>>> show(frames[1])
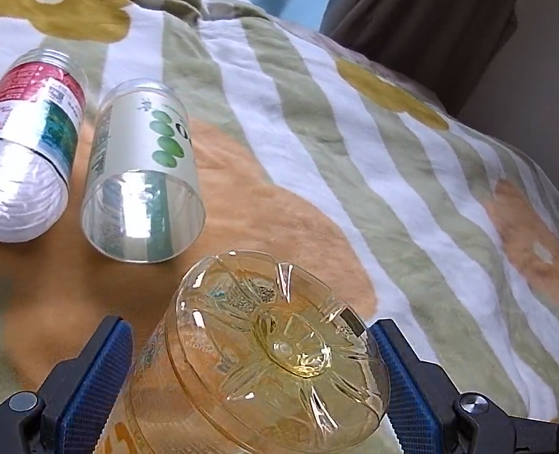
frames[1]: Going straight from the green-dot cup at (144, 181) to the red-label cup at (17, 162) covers 5.8 cm.
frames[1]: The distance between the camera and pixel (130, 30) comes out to 42.9 cm.
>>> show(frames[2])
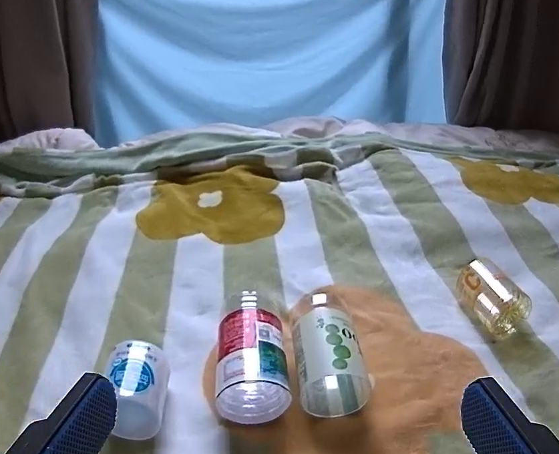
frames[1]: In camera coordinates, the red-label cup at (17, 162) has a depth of 14.2 cm.
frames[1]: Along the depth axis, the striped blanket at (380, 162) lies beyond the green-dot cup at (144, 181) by 29.9 cm.
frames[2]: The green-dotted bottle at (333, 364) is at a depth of 31.7 cm.
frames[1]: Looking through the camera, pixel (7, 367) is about 12.1 cm away.
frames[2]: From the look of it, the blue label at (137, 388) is 29.9 cm from the camera.
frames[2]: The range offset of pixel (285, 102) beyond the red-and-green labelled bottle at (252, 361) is 89.0 cm.
